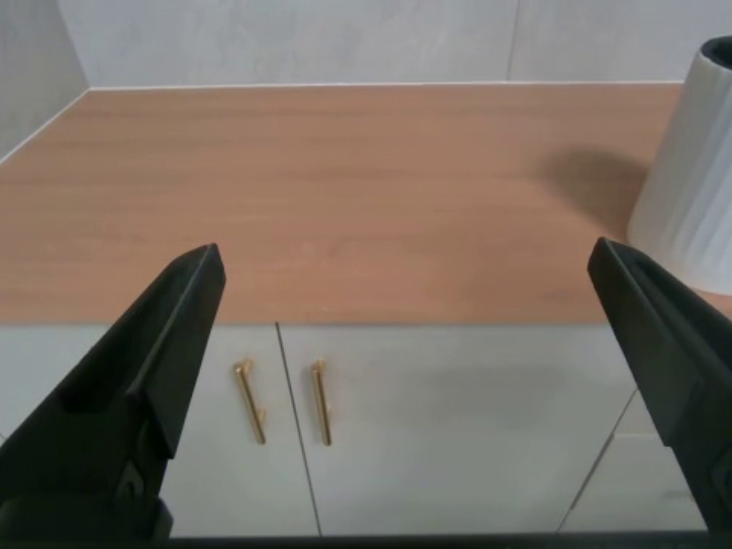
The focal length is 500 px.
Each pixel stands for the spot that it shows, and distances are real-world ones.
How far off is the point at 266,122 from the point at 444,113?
0.975 feet

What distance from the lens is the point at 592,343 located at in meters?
0.504

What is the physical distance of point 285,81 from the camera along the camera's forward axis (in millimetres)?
940

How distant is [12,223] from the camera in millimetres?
593

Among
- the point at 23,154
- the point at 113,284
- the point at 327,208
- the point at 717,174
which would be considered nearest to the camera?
the point at 717,174

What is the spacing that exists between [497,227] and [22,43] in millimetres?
764

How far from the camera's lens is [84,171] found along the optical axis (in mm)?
692

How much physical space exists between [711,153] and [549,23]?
55.4cm

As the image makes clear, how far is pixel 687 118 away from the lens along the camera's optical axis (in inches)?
16.84

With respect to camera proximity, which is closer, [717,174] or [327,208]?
[717,174]

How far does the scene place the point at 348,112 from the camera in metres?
0.850

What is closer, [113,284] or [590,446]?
[113,284]

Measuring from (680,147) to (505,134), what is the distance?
35.6cm

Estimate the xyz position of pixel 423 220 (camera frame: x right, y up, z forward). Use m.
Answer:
(0.066, 0.064, 0.586)

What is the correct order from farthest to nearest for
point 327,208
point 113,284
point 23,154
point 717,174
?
point 23,154 → point 327,208 → point 113,284 → point 717,174

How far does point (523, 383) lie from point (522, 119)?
1.536 ft

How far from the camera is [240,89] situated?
3.083 ft

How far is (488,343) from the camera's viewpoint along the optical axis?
1.644ft

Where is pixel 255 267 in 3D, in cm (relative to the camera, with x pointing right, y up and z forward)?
(-11.6, 0.7, 51.9)

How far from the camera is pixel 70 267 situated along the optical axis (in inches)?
20.72

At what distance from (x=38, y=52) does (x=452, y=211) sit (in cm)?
71.2

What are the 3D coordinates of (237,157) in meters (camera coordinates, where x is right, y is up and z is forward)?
(-0.186, 0.168, 0.719)

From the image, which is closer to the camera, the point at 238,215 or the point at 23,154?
the point at 238,215
